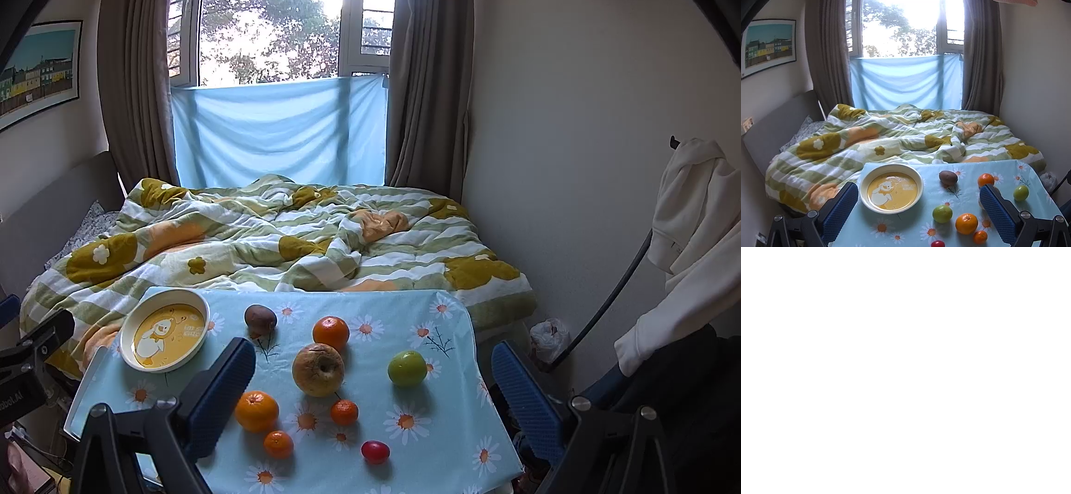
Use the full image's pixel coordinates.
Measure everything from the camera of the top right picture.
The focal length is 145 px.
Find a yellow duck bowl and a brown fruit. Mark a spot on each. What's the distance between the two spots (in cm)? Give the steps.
Yellow duck bowl: at (892, 189), depth ≈ 43.6 cm
Brown fruit: at (947, 177), depth ≈ 44.2 cm
Offset across the image ≈ 18.2 cm
Depth offset = 44.2 - 43.6 = 0.6 cm
Total distance = sqrt(offset across the image^2 + depth offset^2) = sqrt(18.2^2 + 0.6^2) = 18.2 cm
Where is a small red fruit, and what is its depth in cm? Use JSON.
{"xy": [938, 246], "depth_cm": 26.4}
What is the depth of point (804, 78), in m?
1.101
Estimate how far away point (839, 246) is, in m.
0.259
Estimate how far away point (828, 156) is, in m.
0.807
